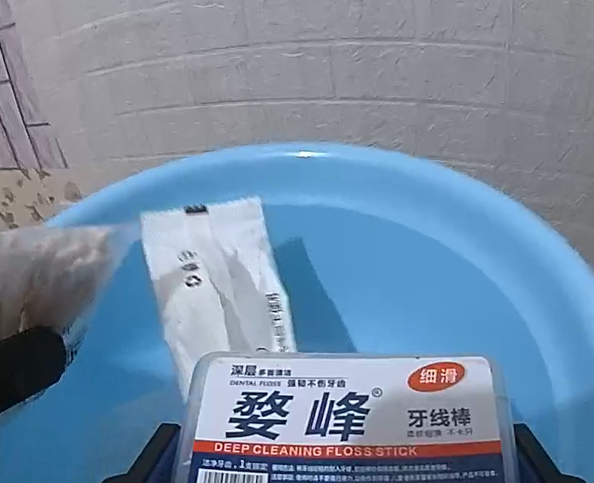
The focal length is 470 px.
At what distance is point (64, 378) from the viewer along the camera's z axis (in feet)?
0.648

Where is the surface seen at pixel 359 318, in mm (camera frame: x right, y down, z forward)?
(31, 38, 228)

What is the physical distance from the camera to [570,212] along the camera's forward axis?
1.779 ft

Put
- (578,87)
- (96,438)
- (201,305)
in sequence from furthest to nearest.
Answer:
(578,87), (96,438), (201,305)

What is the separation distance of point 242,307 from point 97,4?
23.47 inches

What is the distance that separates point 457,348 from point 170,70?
55.2 cm

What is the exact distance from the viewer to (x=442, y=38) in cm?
47.1

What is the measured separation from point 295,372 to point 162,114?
2.013 ft

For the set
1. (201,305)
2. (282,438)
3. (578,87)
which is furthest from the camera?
(578,87)

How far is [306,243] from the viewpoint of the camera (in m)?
0.234

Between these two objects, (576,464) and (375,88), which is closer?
(576,464)

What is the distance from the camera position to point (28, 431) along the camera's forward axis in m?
0.169

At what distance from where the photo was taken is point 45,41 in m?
0.613

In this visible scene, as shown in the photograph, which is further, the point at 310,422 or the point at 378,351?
the point at 378,351

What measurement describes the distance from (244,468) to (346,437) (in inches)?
0.93

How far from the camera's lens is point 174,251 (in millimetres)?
168

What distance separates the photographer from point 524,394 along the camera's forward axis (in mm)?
145

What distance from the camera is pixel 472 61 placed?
476mm

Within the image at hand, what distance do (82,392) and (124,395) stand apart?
2.4 cm

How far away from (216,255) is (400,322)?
3.79 inches

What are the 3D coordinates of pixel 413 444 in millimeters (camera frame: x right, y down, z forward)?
(25, 44, 93)

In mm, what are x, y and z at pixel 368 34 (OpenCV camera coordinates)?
(76, -238, 496)

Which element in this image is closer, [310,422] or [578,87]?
[310,422]
